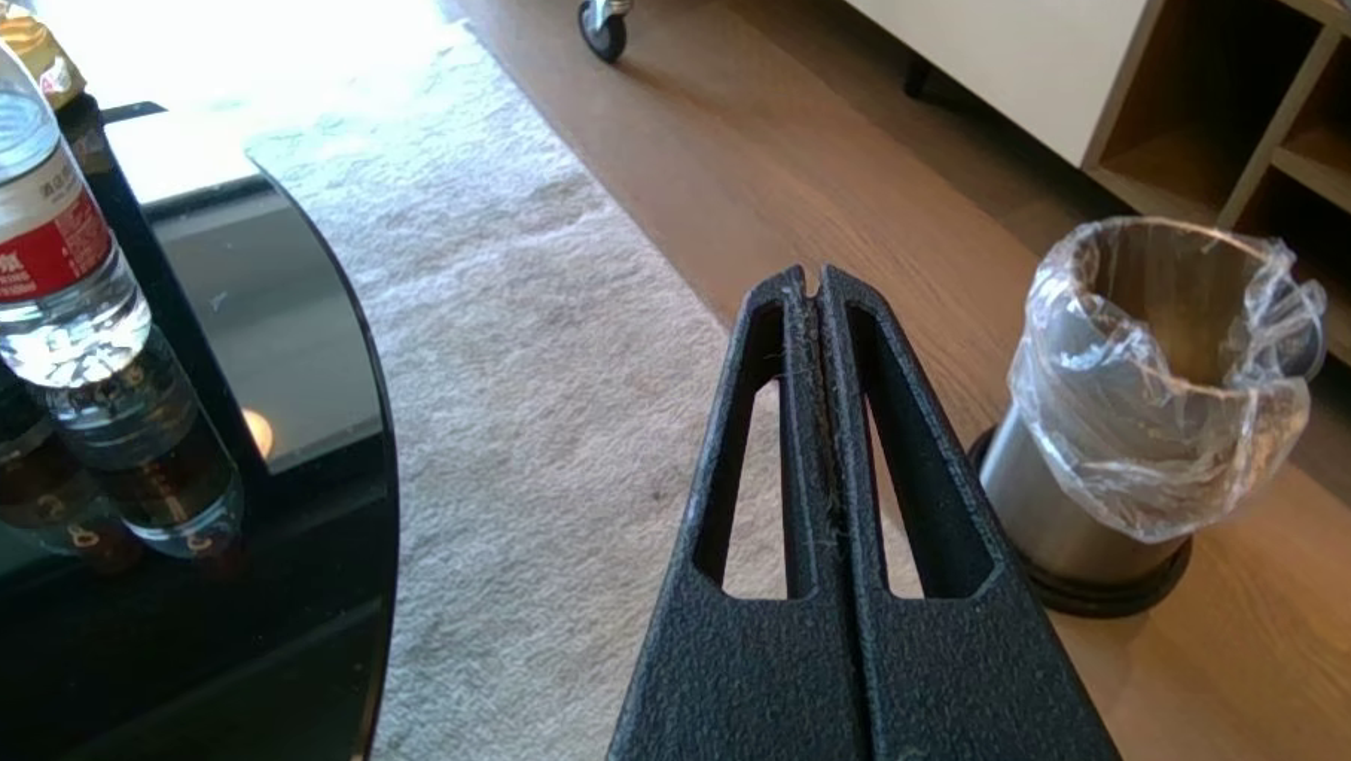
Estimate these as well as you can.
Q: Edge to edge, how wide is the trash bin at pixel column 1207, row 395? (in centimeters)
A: 20.8
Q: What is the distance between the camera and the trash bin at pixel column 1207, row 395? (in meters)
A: 0.680
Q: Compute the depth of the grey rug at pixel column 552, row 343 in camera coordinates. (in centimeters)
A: 109.9
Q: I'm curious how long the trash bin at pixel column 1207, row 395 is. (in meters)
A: 0.363
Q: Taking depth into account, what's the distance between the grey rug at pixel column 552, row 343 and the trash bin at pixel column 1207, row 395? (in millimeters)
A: 678
